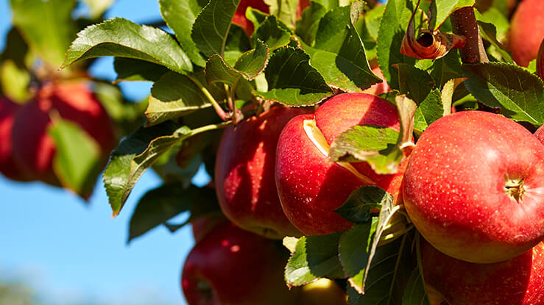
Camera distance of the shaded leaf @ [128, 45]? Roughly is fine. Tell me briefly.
Maybe 0.55 m.
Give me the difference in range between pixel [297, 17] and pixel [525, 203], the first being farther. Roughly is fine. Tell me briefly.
Around 0.16 m, I think.
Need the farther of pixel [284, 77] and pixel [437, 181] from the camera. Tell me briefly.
I'd go with pixel [284, 77].
